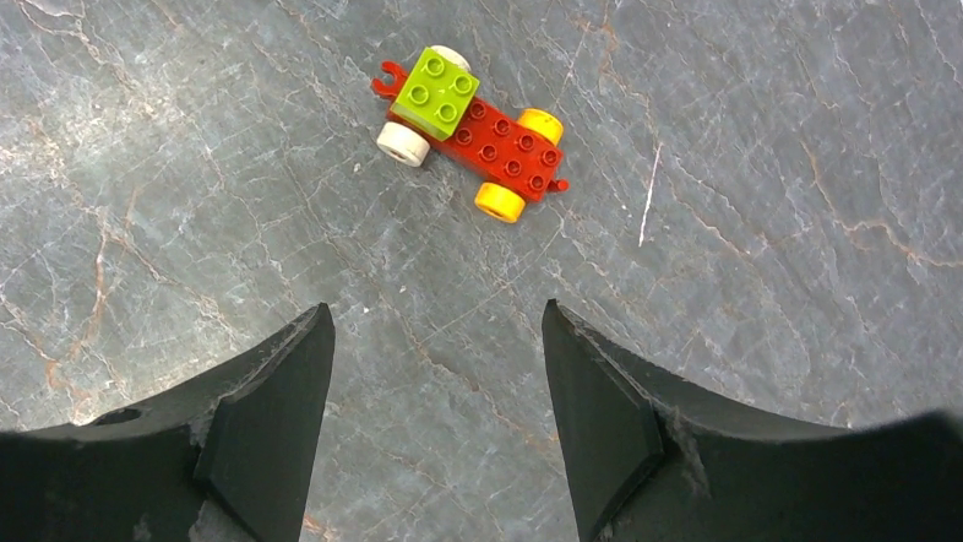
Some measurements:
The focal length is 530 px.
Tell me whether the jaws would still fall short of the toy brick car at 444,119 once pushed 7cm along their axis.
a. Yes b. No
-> a.
